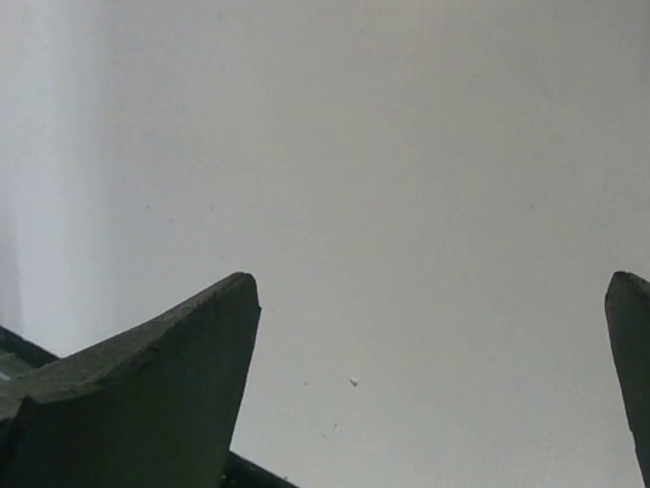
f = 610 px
[request] Given the surface at (396, 51) and the surface at (143, 253), return the one farther from the camera.
A. the surface at (143, 253) B. the surface at (396, 51)
[reply] A. the surface at (143, 253)
[request] What's the z-distance of the surface at (255, 364) from the camera?
A. 25.3 in B. 13.0 in
[reply] B. 13.0 in
[request] What's the distance from my viewpoint to the surface at (308, 405)?
A. 12.1 in B. 17.1 in
[reply] A. 12.1 in
